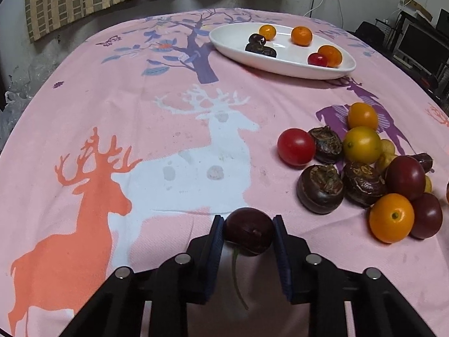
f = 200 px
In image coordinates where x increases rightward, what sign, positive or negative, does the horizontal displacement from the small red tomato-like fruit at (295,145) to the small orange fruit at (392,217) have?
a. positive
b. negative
a
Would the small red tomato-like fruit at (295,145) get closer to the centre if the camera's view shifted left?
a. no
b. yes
a
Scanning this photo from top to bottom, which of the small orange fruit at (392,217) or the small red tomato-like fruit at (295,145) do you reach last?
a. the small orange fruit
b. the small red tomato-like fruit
a
